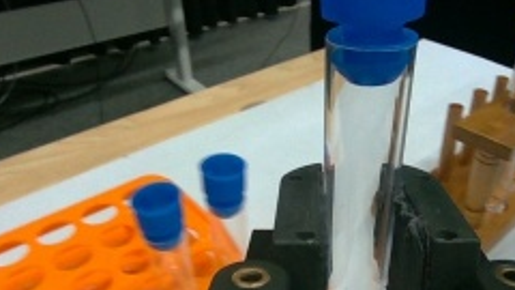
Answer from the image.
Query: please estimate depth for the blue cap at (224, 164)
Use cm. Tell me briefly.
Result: Seen from the camera, the blue cap at (224, 164) lies at a depth of 16.5 cm.
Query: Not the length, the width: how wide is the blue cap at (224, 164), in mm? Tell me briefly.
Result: In reality, the blue cap at (224, 164) is 13 mm wide.
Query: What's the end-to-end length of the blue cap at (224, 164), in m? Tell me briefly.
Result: The real-world length of the blue cap at (224, 164) comes to approximately 0.022 m.
